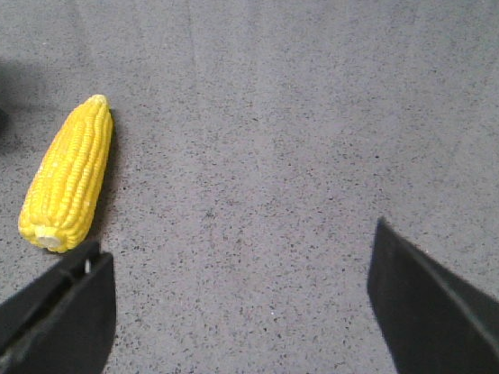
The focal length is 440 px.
**Question:** Should the end effector go left or right so it's aligned with the corn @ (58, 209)?
[A] left
[B] right
**Answer:** A

